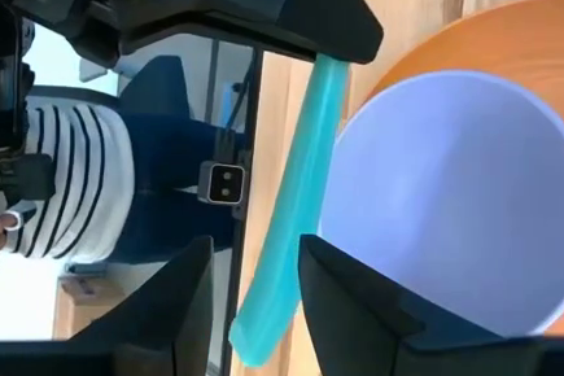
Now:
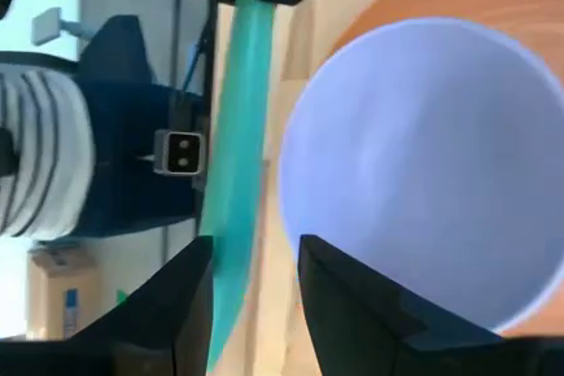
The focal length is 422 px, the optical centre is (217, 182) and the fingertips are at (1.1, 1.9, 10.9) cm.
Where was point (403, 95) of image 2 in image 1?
[435, 136]
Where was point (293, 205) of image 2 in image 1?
[329, 227]
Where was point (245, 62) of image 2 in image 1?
[319, 108]
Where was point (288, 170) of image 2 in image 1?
[327, 197]
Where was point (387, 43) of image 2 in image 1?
[420, 91]
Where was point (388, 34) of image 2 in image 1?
[421, 83]
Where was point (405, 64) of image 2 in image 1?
[436, 109]
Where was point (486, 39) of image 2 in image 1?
[509, 92]
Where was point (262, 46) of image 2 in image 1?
[335, 95]
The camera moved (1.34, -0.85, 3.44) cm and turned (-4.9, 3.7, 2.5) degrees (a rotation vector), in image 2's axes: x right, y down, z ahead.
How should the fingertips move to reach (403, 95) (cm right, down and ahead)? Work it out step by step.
Same point in image 1: (435, 136)
Lens distortion: small
With the camera's turn undone = (435, 136) rotated by (4.9, -3.7, -2.5) degrees = (401, 92)
Disparity in y = 92 − 95 = -3 px, too small to triangulate
Estimated depth ≈ 23.7 cm
Right of the camera = (x − centre x) × depth / focal length = (403 − 217) × 23.7 / 422 = 10.4 cm
Down from the camera = (y − centre y) × depth / focal length = (95 − 182) × 23.7 / 422 = -4.9 cm
Offset = (right, down, depth) − fingertips = (10.4, -4.9, 23.7) − (1.1, 1.9, 10.9) = (9.3, -6.8, 12.8) cm
Between the fingers? no
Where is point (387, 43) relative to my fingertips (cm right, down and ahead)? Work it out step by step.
Same point in image 1: (420, 91)
Lens distortion: small
With the camera's turn undone = (420, 91) rotated by (4.9, -3.7, -2.5) degrees = (387, 47)
Disparity in y = 47 − 43 = 4 px, too small to triangulate
Estimated depth ≈ 20.1 cm
Right of the camera = (x − centre x) × depth / focal length = (387 − 217) × 20.1 / 422 = 8.1 cm
Down from the camera = (y − centre y) × depth / focal length = (43 − 182) × 20.1 / 422 = -6.6 cm
Offset = (right, down, depth) − fingertips = (8.1, -6.6, 20.1) − (1.1, 1.9, 10.9) = (7.0, -8.5, 9.2) cm
Between the fingers? no
